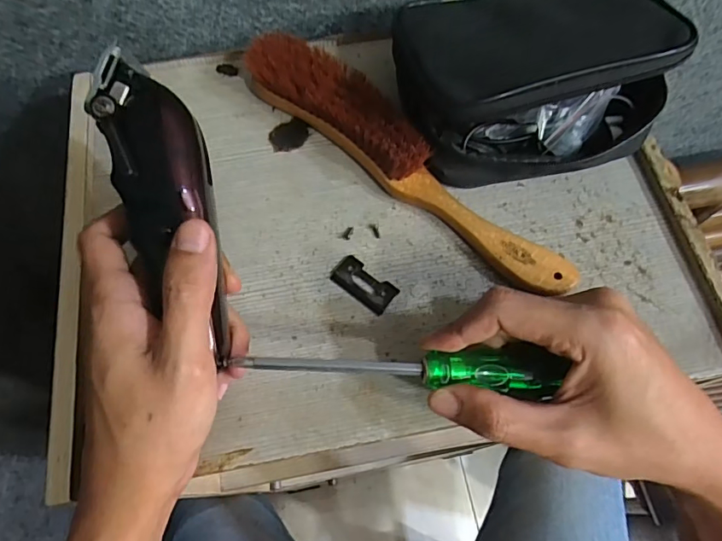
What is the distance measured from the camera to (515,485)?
643 mm

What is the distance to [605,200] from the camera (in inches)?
13.15

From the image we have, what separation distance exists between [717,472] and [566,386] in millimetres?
77

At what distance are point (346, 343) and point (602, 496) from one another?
46.9 centimetres

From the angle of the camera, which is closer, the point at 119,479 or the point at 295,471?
the point at 119,479

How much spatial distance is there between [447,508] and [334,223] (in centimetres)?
95.0

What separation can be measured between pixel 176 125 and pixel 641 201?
0.295 meters

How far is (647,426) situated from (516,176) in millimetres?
168

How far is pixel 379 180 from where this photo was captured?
33.0cm

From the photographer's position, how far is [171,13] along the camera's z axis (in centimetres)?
38.4

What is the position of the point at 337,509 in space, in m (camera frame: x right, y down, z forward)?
(-0.052, 0.529, 1.093)

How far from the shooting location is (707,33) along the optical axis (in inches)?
20.27

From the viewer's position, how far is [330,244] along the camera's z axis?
1.061 ft

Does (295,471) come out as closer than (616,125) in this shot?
No

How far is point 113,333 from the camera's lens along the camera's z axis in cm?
22.3

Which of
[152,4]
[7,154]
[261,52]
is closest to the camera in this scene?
[261,52]

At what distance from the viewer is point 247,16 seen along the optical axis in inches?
15.73

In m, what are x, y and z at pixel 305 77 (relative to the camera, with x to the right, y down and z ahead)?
(-0.038, -0.130, 0.332)

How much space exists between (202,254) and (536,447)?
0.587 ft

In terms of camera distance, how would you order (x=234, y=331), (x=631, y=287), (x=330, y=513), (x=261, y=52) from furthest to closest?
(x=330, y=513), (x=261, y=52), (x=631, y=287), (x=234, y=331)

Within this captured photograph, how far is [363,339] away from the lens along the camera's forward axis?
0.299 meters

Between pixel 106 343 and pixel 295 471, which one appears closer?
pixel 106 343

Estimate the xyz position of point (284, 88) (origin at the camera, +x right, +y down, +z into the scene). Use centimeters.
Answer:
(-5.1, -12.3, 33.2)
